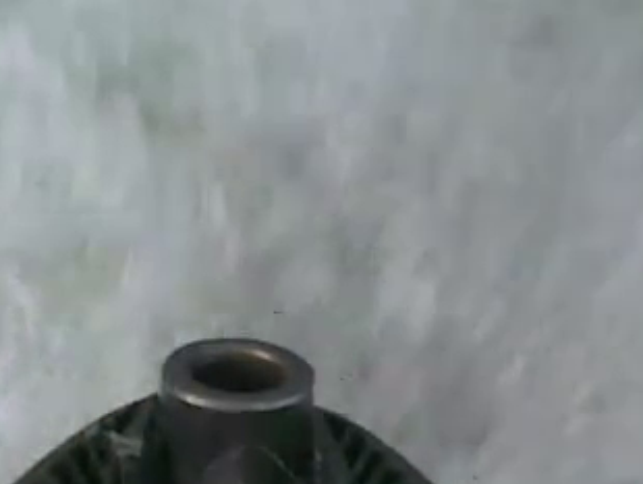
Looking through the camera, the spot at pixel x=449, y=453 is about 14 centimetres away.
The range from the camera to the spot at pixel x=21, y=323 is 13 centimetres.
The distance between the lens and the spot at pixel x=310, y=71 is 13 centimetres.
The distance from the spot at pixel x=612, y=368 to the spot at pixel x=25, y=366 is 9 centimetres.
